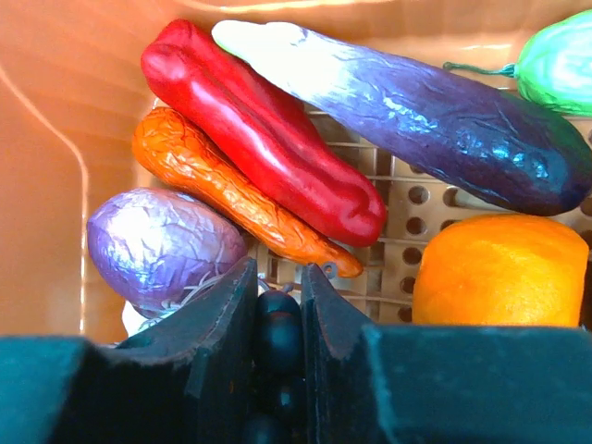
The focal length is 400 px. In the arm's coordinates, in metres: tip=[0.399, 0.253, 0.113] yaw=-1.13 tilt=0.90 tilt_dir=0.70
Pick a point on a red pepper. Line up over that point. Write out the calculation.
Red pepper: at (251, 117)
Going straight down, the gripper lands at: (306, 257)
Offset right in the picture: about -0.022 m
Offset up in the picture: about 0.063 m
Picture right, in the arm's axes = (cos(yaw), sin(yaw)) = (cos(-1.13), sin(-1.13)) = (0.427, -0.904)
Picture up, in the arm's axes = (-sin(yaw), cos(yaw)) = (0.904, 0.427)
Move = offset right * picture right + offset up * picture up = -0.022 * (0.427, -0.904) + 0.063 * (0.904, 0.427) = (0.048, 0.047) m
Target = tip + move = (0.399, 0.253) + (0.048, 0.047) = (0.447, 0.300) m
Length of the move = sqrt(0.048^2 + 0.047^2) = 0.067 m
Already lined up (within 0.02 m)? 0.067 >= 0.02, so no
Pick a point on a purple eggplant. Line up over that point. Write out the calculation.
Purple eggplant: at (479, 138)
Going straight down, the gripper lands at: (306, 257)
Offset right in the picture: about 0.072 m
Offset up in the picture: about 0.049 m
Picture right, in the arm's axes = (cos(yaw), sin(yaw)) = (cos(-1.13), sin(-1.13)) = (0.427, -0.904)
Picture up, in the arm's axes = (-sin(yaw), cos(yaw)) = (0.904, 0.427)
Move = offset right * picture right + offset up * picture up = 0.072 * (0.427, -0.904) + 0.049 * (0.904, 0.427) = (0.075, -0.044) m
Target = tip + move = (0.399, 0.253) + (0.075, -0.044) = (0.474, 0.209) m
Length of the move = sqrt(0.075^2 + (-0.044)^2) = 0.087 m
Already lined up (within 0.02 m)? 0.087 >= 0.02, so no
